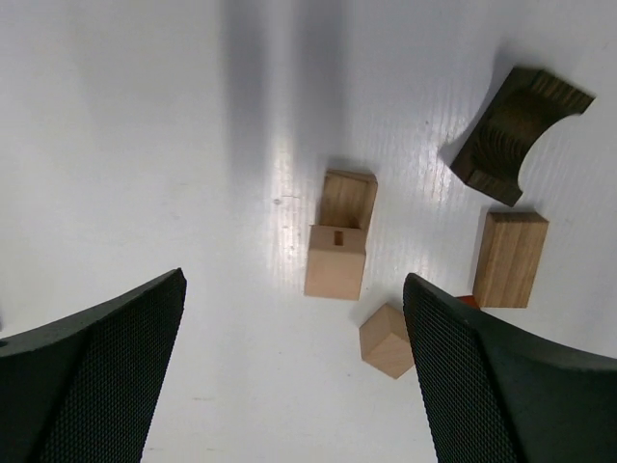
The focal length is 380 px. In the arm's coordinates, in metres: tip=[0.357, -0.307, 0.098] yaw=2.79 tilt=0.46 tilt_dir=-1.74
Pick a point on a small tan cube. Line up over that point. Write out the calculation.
Small tan cube: pixel (388, 340)
Where the gripper would land: (311, 202)
Offset right in the picture ≈ 0.051 m
Offset up in the picture ≈ -0.078 m
Picture right, in the arm's axes = (cos(yaw), sin(yaw)) = (cos(2.79), sin(2.79)) = (-0.939, 0.344)
Picture up, in the arm's axes = (-sin(yaw), cos(yaw)) = (-0.344, -0.939)
Move = offset right × picture right + offset up × picture up = 0.051 × (-0.939, 0.344) + (-0.078) × (-0.344, -0.939) = (-0.021, 0.091) m
Target = tip + move = (0.357, -0.307) + (-0.021, 0.091) = (0.336, -0.216) m
Length of the move = √((-0.021)² + 0.091²) = 0.093 m
Lined up before moving (within 0.02 m)? 0.093 ≥ 0.02, so no
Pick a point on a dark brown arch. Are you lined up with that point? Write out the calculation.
Dark brown arch: pixel (516, 130)
Where the gripper would land: (311, 202)
Offset right in the picture ≈ 0.105 m
Offset up in the picture ≈ 0.047 m
Picture right, in the arm's axes = (cos(yaw), sin(yaw)) = (cos(2.79), sin(2.79)) = (-0.939, 0.344)
Picture up, in the arm's axes = (-sin(yaw), cos(yaw)) = (-0.344, -0.939)
Move = offset right × picture right + offset up × picture up = 0.105 × (-0.939, 0.344) + 0.047 × (-0.344, -0.939) = (-0.115, -0.008) m
Target = tip + move = (0.357, -0.307) + (-0.115, -0.008) = (0.242, -0.315) m
Length of the move = √((-0.115)² + (-0.008)²) = 0.115 m
Lined up (within 0.02 m)? 0.115 ≥ 0.02, so no
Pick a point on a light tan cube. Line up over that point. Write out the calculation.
Light tan cube: pixel (335, 260)
Where the gripper would land: (311, 202)
Offset right in the picture ≈ 0.016 m
Offset up in the picture ≈ -0.015 m
Picture right, in the arm's axes = (cos(yaw), sin(yaw)) = (cos(2.79), sin(2.79)) = (-0.939, 0.344)
Picture up, in the arm's axes = (-sin(yaw), cos(yaw)) = (-0.344, -0.939)
Move = offset right × picture right + offset up × picture up = 0.016 × (-0.939, 0.344) + (-0.015) × (-0.344, -0.939) = (-0.010, 0.020) m
Target = tip + move = (0.357, -0.307) + (-0.010, 0.020) = (0.347, -0.287) m
Length of the move = √((-0.010)² + 0.020²) = 0.022 m
Lined up before moving (within 0.02 m)? 0.022 ≥ 0.02, so no
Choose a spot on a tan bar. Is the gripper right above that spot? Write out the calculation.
Tan bar: pixel (511, 258)
Where the gripper would land: (311, 202)
Offset right in the picture ≈ 0.118 m
Offset up in the picture ≈ -0.026 m
Picture right, in the arm's axes = (cos(yaw), sin(yaw)) = (cos(2.79), sin(2.79)) = (-0.939, 0.344)
Picture up, in the arm's axes = (-sin(yaw), cos(yaw)) = (-0.344, -0.939)
Move = offset right × picture right + offset up × picture up = 0.118 × (-0.939, 0.344) + (-0.026) × (-0.344, -0.939) = (-0.102, 0.065) m
Target = tip + move = (0.357, -0.307) + (-0.102, 0.065) = (0.255, -0.242) m
Length of the move = √((-0.102)² + 0.065²) = 0.121 m
Lined up (within 0.02 m)? 0.121 ≥ 0.02, so no
